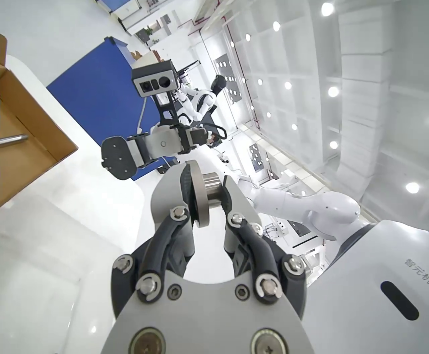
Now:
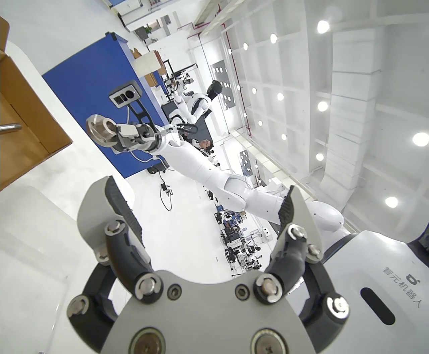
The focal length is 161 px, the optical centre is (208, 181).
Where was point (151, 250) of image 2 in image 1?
hidden
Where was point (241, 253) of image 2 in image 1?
hidden
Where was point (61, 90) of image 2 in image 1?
[67, 99]
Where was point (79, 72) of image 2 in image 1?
[83, 80]
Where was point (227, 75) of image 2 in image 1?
[231, 69]
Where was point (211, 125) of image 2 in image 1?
[218, 121]
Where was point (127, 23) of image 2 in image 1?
[127, 27]
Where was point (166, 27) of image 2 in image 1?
[166, 27]
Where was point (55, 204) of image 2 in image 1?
[65, 210]
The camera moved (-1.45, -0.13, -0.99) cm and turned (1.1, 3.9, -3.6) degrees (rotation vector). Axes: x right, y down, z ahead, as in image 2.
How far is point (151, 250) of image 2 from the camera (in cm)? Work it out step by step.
Same point in image 1: hidden, so can't triangulate
Estimated depth ≈ 171.9 cm
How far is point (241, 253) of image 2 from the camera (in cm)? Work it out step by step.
Same point in image 1: hidden, so can't triangulate
Estimated depth ≈ 496.2 cm
